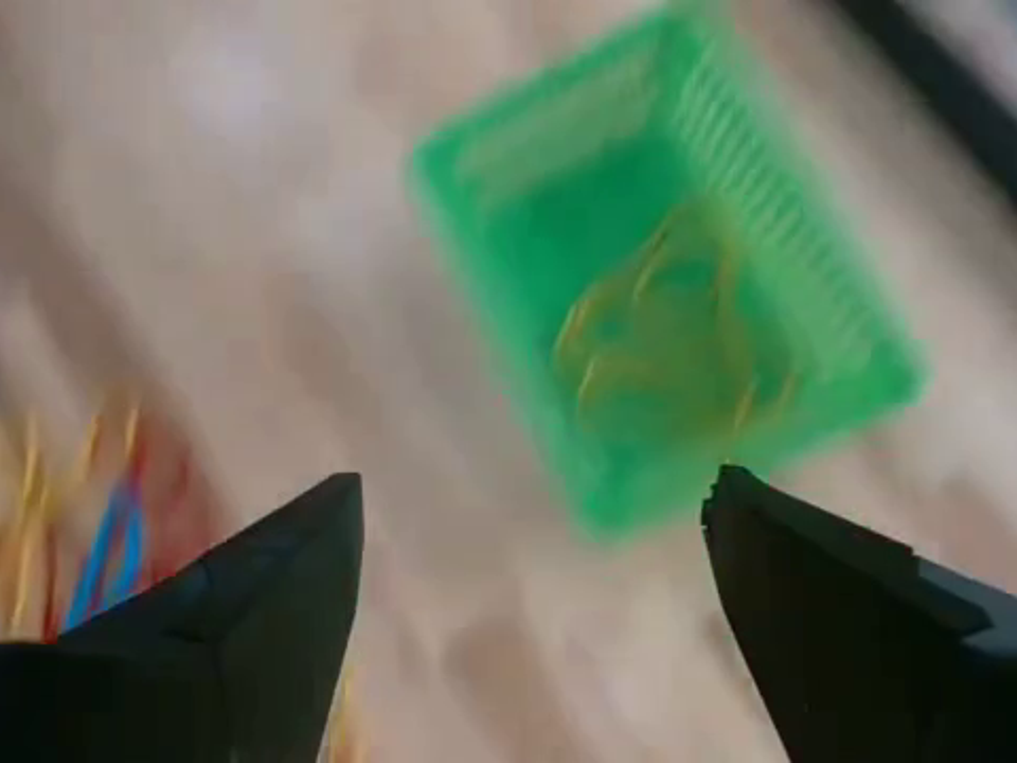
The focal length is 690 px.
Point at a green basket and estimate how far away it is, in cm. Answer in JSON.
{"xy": [630, 140], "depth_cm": 27.8}
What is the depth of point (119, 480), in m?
0.315
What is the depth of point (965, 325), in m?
0.253
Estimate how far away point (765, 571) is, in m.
0.086
